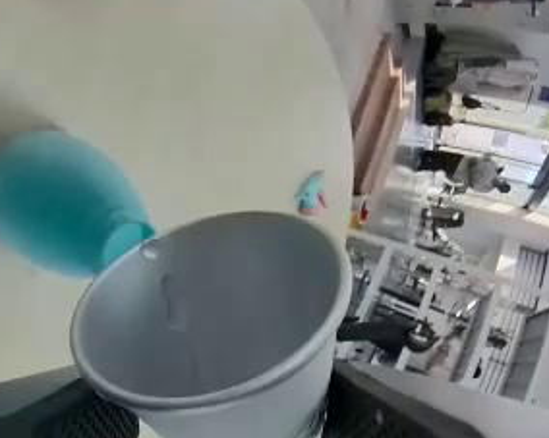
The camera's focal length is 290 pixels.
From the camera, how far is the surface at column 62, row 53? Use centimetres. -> 16.0 centimetres
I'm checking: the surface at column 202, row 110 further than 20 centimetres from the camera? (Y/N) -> Y
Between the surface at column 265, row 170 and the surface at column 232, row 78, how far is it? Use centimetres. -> 14.8 centimetres
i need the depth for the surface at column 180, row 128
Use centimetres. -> 27.7 centimetres
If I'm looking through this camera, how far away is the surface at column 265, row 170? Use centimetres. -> 43.4 centimetres
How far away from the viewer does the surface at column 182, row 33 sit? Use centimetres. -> 25.1 centimetres
